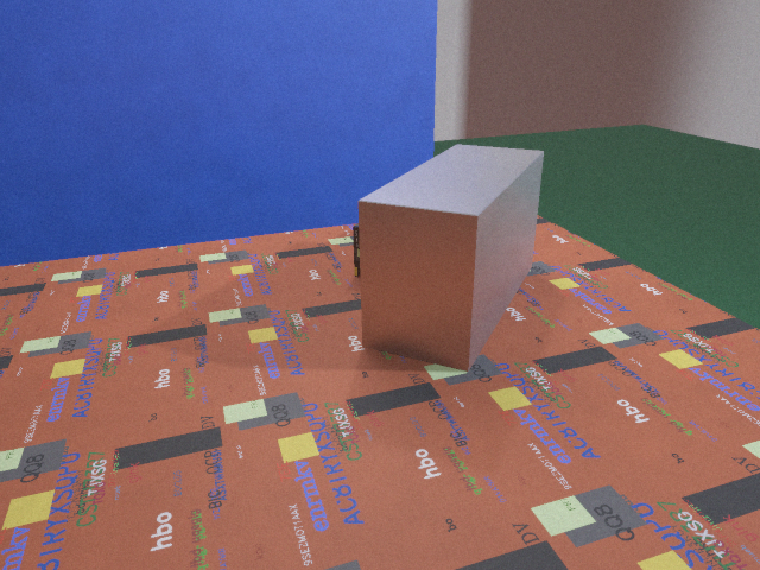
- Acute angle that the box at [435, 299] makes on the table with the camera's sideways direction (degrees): 64 deg
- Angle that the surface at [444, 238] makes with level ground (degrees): 90 deg
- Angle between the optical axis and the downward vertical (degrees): 65 deg
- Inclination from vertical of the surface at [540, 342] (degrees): 90 deg
